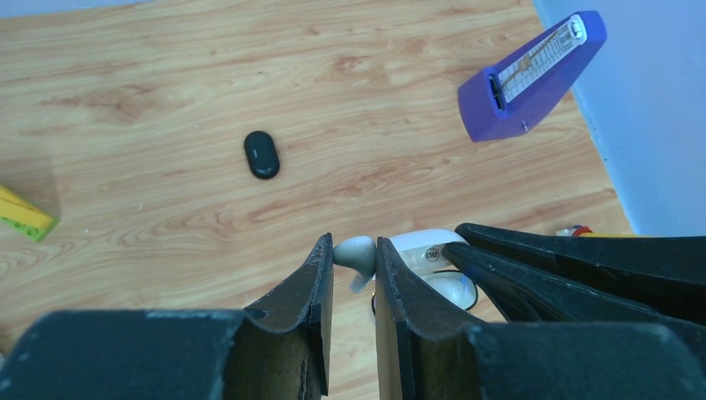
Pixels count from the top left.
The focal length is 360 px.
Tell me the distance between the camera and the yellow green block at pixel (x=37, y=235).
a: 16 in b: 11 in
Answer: a
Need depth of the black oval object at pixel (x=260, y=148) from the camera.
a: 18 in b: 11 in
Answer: a
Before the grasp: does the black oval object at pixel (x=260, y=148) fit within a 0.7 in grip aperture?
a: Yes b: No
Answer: b
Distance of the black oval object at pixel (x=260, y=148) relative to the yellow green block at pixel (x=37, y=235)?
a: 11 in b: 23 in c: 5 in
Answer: a
